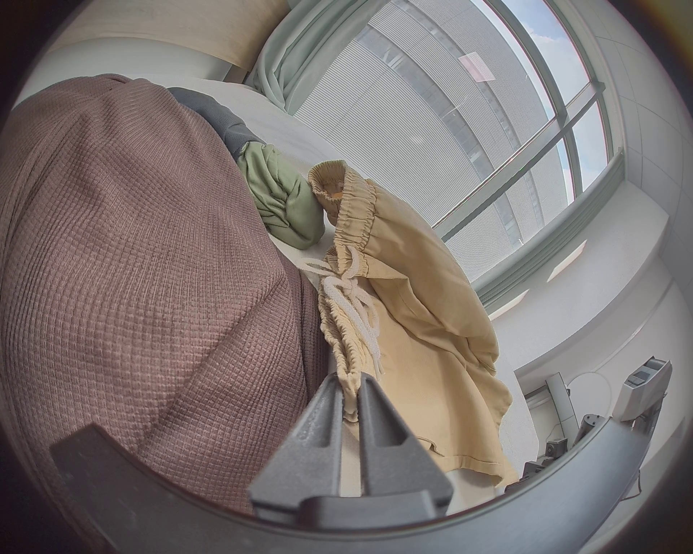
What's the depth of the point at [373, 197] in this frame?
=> 147 mm
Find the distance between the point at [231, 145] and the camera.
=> 129 mm
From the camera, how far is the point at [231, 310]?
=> 68 mm
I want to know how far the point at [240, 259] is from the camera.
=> 87 mm
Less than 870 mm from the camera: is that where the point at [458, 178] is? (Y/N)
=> N
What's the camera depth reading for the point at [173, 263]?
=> 56 mm
